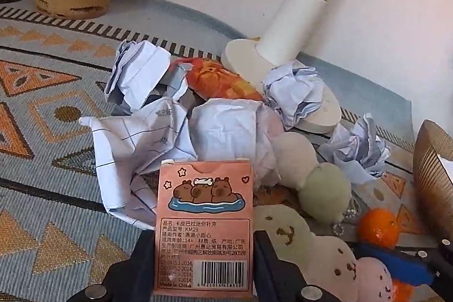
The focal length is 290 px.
1. How distant is the orange box @ <206, 199> from the small plush toy @ <324, 188>? Measure in cm. Tell me briefly.
It comes to 11 cm.
2. Would you say the orange box is wider than 6.7 cm?
no
3. How long is the orange box in reality? Measure in cm. Tell me briefly.
It's 5 cm long.
